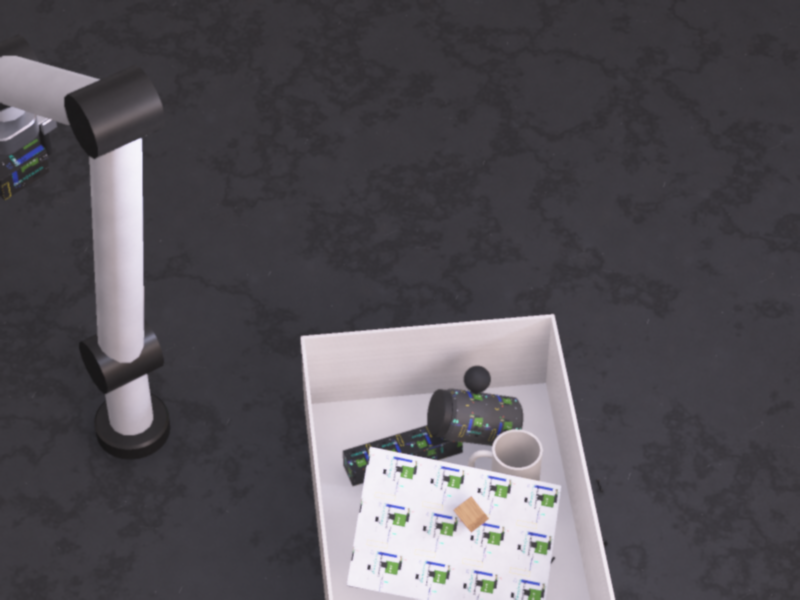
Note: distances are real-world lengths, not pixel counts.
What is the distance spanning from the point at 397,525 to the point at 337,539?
156 millimetres

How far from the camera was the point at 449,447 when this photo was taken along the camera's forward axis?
330.5 cm

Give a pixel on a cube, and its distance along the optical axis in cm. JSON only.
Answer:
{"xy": [471, 514], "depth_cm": 308.2}

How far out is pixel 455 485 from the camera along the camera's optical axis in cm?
313.5

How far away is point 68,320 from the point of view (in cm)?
351.4

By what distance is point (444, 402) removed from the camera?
3231mm

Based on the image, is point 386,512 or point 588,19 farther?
point 588,19

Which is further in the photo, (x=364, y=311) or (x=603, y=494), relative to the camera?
(x=364, y=311)

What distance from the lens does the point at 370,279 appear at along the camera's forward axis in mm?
3574

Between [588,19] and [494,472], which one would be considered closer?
[494,472]

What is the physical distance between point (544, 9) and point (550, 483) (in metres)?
1.12

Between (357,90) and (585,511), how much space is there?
1092 millimetres

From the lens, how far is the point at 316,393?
3376mm

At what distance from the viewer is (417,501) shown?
10.227 feet

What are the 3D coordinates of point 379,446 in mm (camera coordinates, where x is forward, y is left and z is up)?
(3288, 32, -230)

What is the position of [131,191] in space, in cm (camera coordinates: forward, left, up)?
(280.8, 36.0, 14.5)

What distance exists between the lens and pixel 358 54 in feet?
12.93

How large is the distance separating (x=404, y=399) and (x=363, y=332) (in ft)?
0.59

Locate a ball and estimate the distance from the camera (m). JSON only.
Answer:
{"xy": [477, 379], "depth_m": 3.246}
